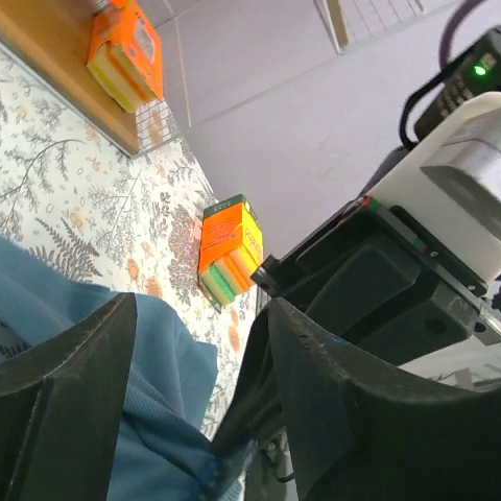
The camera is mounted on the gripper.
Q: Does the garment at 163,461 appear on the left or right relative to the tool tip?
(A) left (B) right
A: A
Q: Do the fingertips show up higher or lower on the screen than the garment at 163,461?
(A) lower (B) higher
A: B
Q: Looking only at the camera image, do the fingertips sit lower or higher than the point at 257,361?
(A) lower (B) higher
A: B
